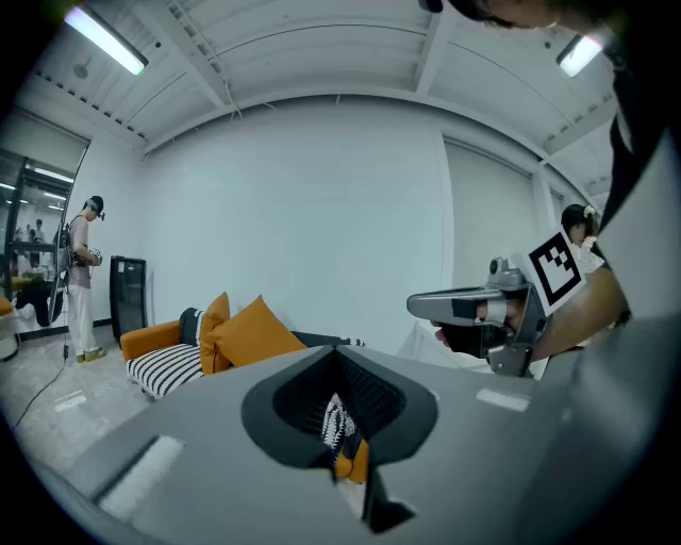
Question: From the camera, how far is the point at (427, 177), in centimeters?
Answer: Approximately 108.5 cm.

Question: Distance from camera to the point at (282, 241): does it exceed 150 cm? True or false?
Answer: False.

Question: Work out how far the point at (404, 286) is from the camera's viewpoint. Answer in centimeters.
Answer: Approximately 108.7 cm.

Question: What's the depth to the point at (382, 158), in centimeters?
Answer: Approximately 109.6 cm.

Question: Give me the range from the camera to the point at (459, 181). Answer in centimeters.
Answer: Approximately 123.5 cm.

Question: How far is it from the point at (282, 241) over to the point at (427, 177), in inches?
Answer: Approximately 49.1 in.

